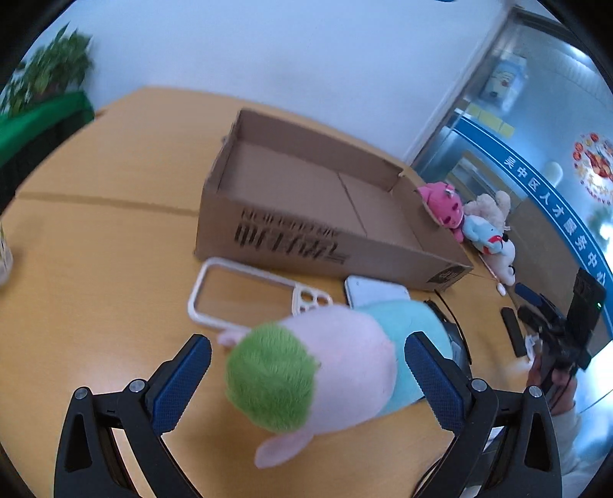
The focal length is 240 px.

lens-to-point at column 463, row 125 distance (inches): 34.1
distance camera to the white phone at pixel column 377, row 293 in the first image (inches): 11.2
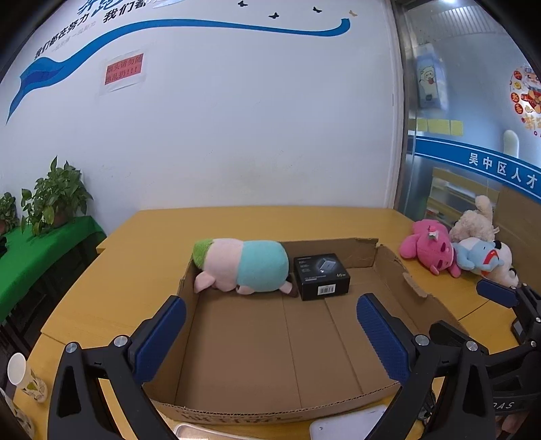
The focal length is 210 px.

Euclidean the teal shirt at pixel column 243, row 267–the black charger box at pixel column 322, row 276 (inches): 6.0
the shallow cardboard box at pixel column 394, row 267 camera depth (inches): 16.1
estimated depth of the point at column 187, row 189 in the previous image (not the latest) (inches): 11.6
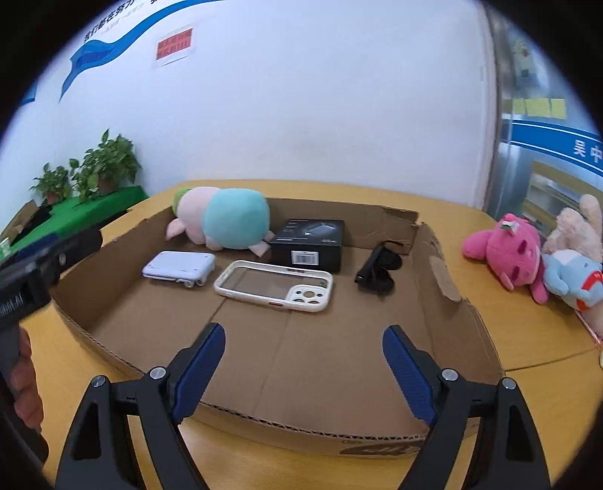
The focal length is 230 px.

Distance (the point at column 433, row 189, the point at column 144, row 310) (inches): 39.1
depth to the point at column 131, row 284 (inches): 11.4
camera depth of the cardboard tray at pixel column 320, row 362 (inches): 8.1
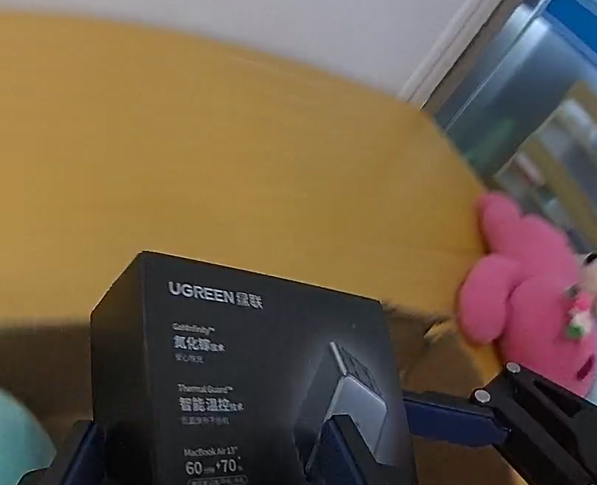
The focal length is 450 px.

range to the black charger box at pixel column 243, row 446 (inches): 3.8
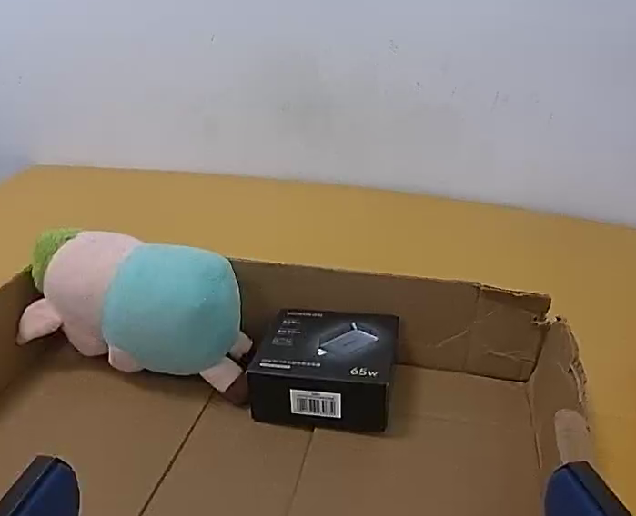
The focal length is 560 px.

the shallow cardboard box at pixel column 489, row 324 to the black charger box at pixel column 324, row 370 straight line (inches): 6.0
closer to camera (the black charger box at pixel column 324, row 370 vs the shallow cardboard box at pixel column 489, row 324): black charger box
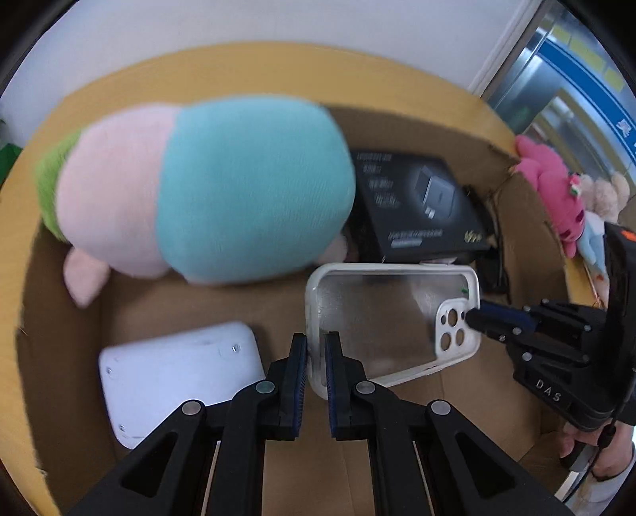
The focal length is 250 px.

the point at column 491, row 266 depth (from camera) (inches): 8.4
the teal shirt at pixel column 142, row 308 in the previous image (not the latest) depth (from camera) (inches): 15.1
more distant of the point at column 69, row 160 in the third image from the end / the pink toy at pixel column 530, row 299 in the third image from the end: pink toy at pixel column 530, row 299 in the third image from the end
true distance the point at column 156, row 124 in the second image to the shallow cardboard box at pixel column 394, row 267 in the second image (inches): 40.2
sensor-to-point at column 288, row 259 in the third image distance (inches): 12.9
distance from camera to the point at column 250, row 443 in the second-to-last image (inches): 14.7
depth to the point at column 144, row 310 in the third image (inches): 9.7
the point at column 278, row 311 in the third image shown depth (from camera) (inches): 10.5
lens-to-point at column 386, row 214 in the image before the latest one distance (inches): 33.1
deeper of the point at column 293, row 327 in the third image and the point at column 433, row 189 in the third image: point at column 433, row 189 in the third image
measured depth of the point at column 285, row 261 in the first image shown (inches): 10.0
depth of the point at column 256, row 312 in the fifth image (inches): 18.6
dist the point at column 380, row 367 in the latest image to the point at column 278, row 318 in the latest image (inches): 3.0
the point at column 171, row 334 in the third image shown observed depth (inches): 8.7
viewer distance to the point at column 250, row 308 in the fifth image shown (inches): 18.6
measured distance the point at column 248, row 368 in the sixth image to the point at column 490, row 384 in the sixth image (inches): 8.2
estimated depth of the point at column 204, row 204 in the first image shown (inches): 7.0
